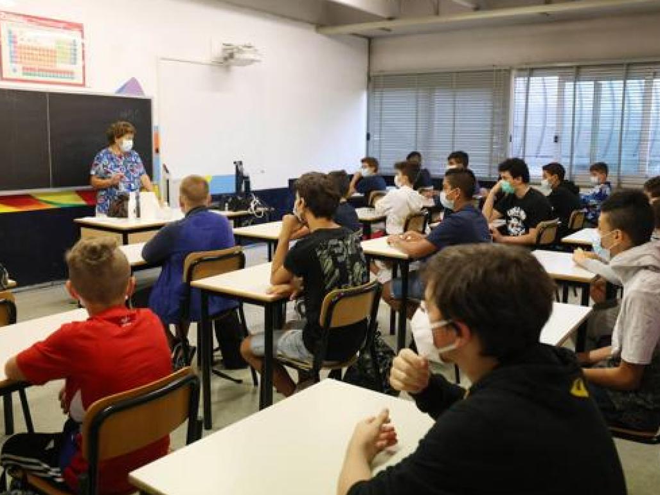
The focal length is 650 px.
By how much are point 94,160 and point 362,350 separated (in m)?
3.98

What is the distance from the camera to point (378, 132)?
35.1 feet

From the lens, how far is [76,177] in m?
6.29

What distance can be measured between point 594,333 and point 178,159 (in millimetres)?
5294

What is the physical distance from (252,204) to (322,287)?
13.2ft

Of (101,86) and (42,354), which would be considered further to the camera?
(101,86)

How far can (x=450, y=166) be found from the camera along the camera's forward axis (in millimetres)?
8039

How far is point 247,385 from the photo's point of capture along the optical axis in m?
3.91

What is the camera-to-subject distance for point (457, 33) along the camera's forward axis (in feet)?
32.0

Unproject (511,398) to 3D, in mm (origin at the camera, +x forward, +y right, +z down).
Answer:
(1080, 297, 248)

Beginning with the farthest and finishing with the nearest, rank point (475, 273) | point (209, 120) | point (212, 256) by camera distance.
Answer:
point (209, 120), point (212, 256), point (475, 273)

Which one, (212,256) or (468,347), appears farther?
(212,256)

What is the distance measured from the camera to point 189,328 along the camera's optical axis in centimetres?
462

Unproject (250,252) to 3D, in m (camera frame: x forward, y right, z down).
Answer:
(8.28, -1.01, 0.06)

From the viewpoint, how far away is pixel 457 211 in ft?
13.5

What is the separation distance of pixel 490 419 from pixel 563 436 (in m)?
0.12

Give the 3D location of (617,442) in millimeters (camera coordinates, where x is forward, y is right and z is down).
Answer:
(3303, 1432, 971)

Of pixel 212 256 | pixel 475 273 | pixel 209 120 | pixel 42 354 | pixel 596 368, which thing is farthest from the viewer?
pixel 209 120

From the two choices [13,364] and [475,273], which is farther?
[13,364]

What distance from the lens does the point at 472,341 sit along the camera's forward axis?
3.81 feet

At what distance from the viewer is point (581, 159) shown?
29.9 feet

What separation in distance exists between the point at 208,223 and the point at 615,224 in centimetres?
224

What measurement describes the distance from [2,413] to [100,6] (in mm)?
4423
